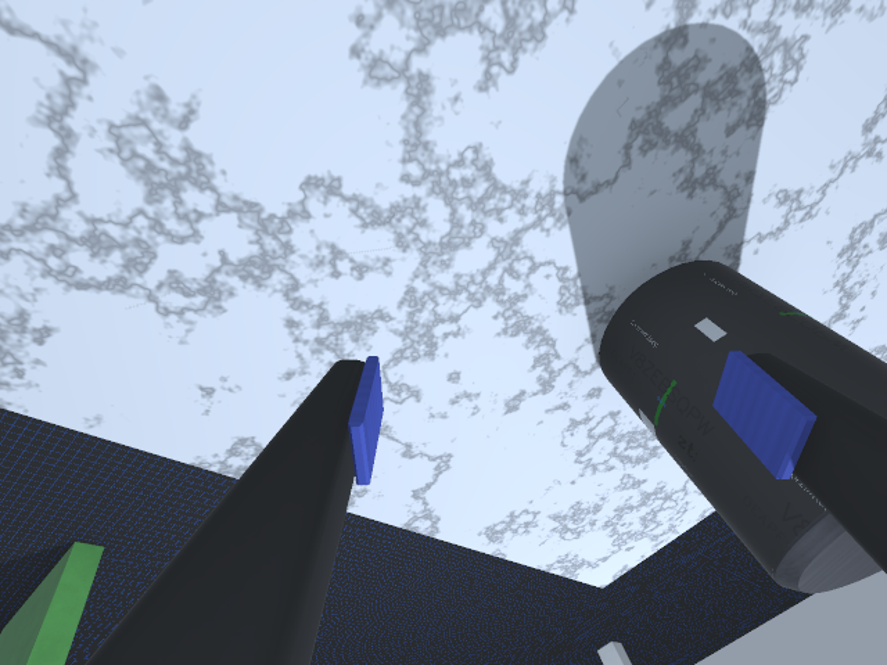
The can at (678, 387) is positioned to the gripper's right.
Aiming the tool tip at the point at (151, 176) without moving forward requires 102 mm left and 28 mm up.
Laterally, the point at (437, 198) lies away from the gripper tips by 22 mm left.
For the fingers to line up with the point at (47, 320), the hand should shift 145 mm left.
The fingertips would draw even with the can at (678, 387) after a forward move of 67 mm.
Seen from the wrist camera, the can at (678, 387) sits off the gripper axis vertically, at 47 mm down.
